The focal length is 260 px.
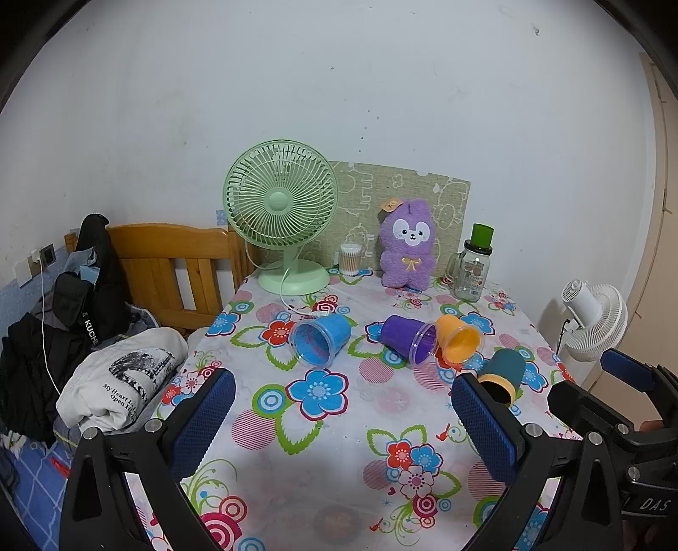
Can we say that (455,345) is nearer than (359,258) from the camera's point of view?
Yes

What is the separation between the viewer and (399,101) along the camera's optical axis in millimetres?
501

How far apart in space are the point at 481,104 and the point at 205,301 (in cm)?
100.2

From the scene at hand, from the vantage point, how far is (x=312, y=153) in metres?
0.410

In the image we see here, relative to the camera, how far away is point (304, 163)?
414 millimetres

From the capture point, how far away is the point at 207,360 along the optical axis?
368 millimetres

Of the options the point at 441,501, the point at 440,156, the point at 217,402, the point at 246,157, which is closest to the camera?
the point at 217,402

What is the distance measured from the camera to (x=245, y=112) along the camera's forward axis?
1.698 feet

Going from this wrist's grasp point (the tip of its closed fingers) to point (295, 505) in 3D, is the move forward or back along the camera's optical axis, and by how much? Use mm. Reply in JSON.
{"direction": "forward", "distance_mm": 68}

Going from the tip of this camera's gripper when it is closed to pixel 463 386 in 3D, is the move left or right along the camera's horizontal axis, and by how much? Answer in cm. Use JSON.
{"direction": "right", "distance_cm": 5.2}

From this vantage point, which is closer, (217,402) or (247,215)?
(217,402)

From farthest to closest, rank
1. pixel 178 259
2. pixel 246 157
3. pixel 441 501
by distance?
pixel 178 259 → pixel 246 157 → pixel 441 501

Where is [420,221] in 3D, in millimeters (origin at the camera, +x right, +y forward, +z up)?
(193, 598, 183)

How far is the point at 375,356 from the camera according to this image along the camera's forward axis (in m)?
0.413

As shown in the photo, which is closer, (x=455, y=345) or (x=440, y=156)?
(x=455, y=345)

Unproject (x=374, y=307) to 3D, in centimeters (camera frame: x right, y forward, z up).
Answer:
(7.0, 54.7, -2.3)

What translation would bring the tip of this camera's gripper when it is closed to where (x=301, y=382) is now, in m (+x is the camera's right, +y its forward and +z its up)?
(-0.056, 0.225, -0.089)

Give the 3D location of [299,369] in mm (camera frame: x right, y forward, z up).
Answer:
(-63, 378, -110)

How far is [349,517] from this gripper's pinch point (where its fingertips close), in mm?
195

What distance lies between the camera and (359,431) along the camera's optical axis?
0.288 m

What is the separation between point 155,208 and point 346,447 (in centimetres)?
83.3

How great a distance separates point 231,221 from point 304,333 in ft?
0.874

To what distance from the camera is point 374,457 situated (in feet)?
0.841

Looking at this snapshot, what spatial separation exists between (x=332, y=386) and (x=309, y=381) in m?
0.034

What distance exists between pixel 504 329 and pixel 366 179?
1.602ft

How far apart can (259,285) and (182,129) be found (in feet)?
1.714

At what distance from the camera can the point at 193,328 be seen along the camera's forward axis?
2.650 feet
